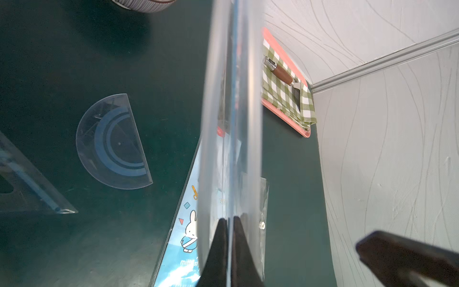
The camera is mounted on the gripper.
What distance along the pointing axis separates the jaws from the protractor, in cm? Number only.
Answer:
9.4
Is the protractor leftward or rightward of the gripper?
Answer:
left
vertical offset of the protractor from the tool axis in the gripper frame, in cm?
Answer:
up by 0.6
